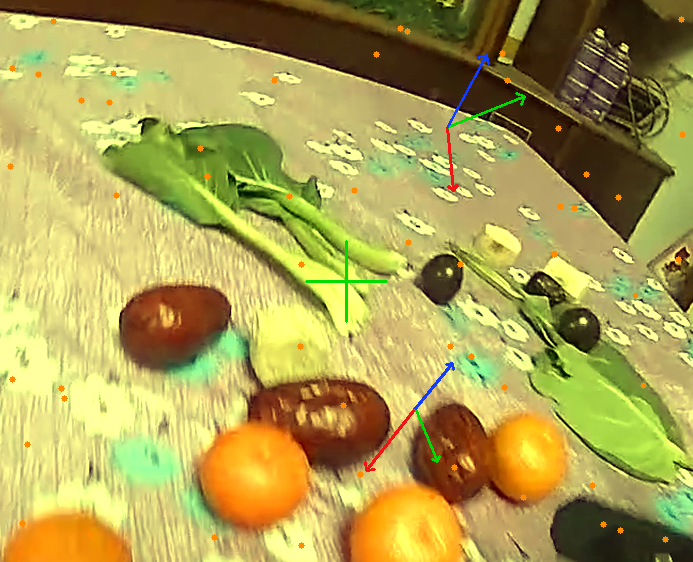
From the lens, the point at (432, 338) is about 0.318 metres away.
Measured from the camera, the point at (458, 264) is 0.361 metres away.
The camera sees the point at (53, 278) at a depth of 0.255 metres.
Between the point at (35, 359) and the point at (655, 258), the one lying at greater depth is the point at (655, 258).
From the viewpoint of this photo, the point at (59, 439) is 0.190 metres away.
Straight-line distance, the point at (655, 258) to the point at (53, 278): 1.738 metres.
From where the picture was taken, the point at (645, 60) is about 1.611 metres away.
